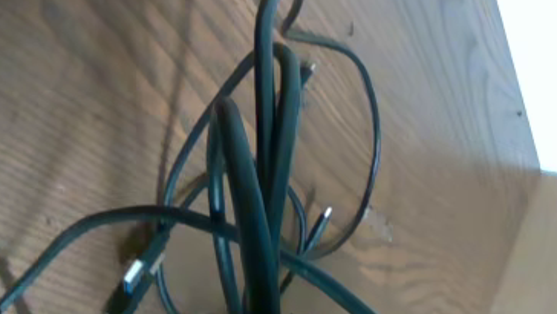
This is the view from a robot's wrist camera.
Question: Camera-wise, the spot at pixel column 322, row 42 or the spot at pixel column 37, row 3, which is closer?
Answer: the spot at pixel column 37, row 3

Question: Please identify which of the spot at pixel column 296, row 34 and the spot at pixel column 199, row 72 is nearest the camera.
Answer: the spot at pixel column 199, row 72

Question: Which has the larger distance to the camera, the spot at pixel column 416, row 270 or the spot at pixel column 364, row 3?
Answer: the spot at pixel column 416, row 270

Question: For this image, determine the depth of the spot at pixel column 375, row 302. In inches, please.
Answer: about 20.2 in

Question: Estimate the true distance between the spot at pixel column 364, row 3 and the spot at pixel column 322, row 42. In inches, please.
Answer: about 2.5 in

